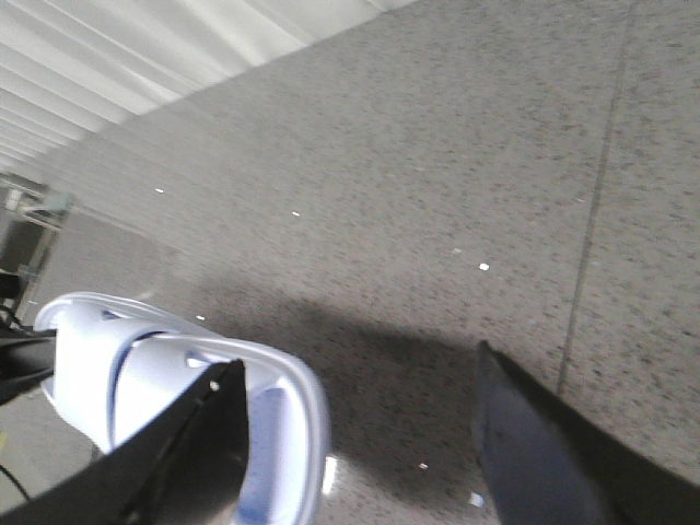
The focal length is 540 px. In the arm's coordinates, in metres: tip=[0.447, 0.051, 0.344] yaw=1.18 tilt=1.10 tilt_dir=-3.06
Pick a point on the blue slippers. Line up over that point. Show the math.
Blue slippers: at (121, 366)
Going straight down, the gripper lands at: (675, 500)
Offset right in the picture ~ -0.226 m
Offset up in the picture ~ 0.076 m
Picture right, in the arm's axes = (cos(yaw), sin(yaw)) = (cos(1.18), sin(1.18)) = (0.381, 0.925)
Picture up, in the arm's axes = (-sin(yaw), cos(yaw)) = (-0.925, 0.381)
Move = offset right * picture right + offset up * picture up = -0.226 * (0.381, 0.925) + 0.076 * (-0.925, 0.381) = (-0.156, -0.180) m
New position = tip + move = (0.447, 0.051) + (-0.156, -0.180) = (0.291, -0.129) m
Length of the move = sqrt((-0.156)**2 + (-0.180)**2) = 0.238 m
Already lined up (within 0.02 m)? 0.238 >= 0.02, so no
